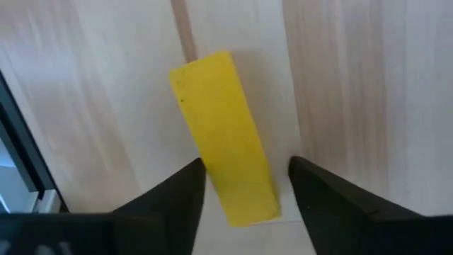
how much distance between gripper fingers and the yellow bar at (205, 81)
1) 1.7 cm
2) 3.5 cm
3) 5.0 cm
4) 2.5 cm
3

